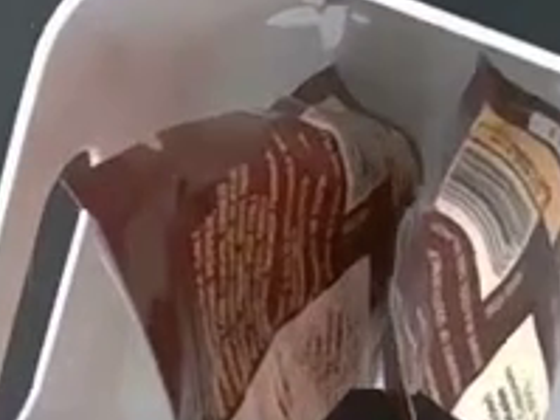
### Give me the depth of point (460,325). Measure in centimeters.
About 12.2 centimetres.

### Going by depth from the camera, is point (167,94) the nearer one relative to point (552,198)? (Y/N)
N.

### What depth does the camera see point (339,21) at in centimeters?
About 19.1 centimetres.

### Given point (401,49) and point (63,314), return the one farther from the camera.
Point (401,49).

